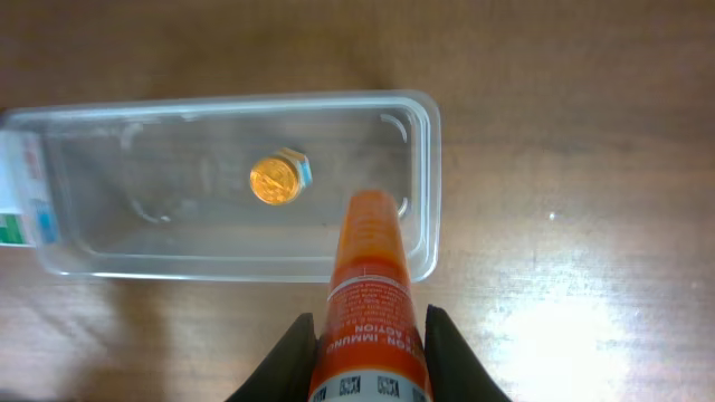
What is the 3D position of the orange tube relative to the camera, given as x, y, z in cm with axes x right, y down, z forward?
(0.3, 3.3, 7.1)
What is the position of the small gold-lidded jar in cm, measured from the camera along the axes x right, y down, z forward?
(-5.9, -1.8, 29.8)
